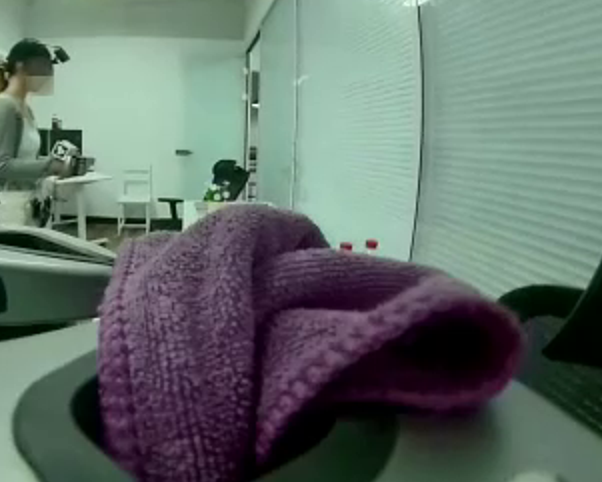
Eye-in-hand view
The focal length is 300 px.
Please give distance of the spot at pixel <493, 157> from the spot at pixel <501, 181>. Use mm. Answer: I get 55 mm.
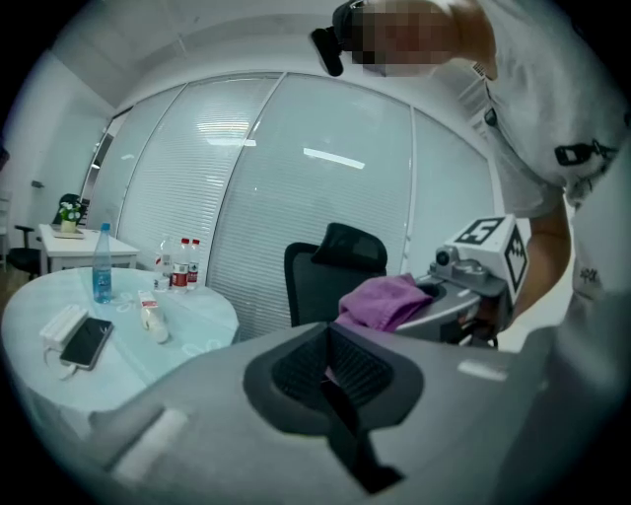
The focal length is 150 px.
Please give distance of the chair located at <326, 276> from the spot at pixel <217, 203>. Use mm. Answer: I get 683 mm.
